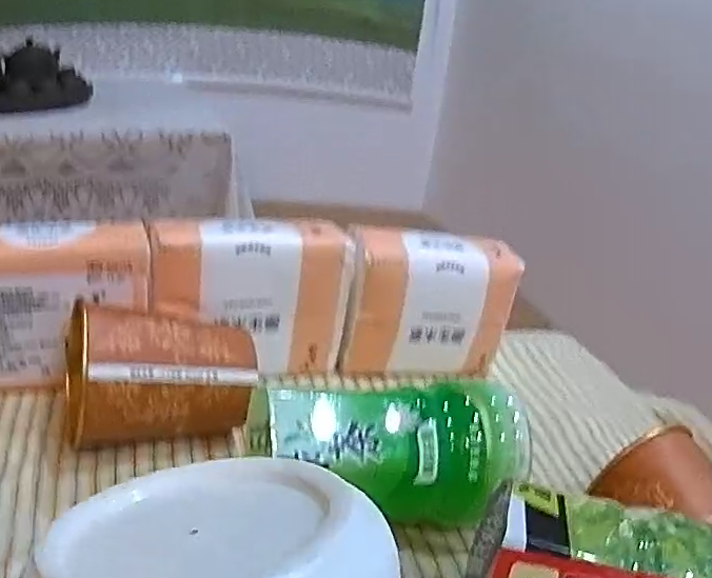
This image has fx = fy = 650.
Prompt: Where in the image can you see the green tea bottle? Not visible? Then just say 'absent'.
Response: column 394, row 443

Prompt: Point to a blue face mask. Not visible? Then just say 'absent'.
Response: absent

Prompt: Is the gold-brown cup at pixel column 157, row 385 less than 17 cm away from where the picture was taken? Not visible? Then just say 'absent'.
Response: No.

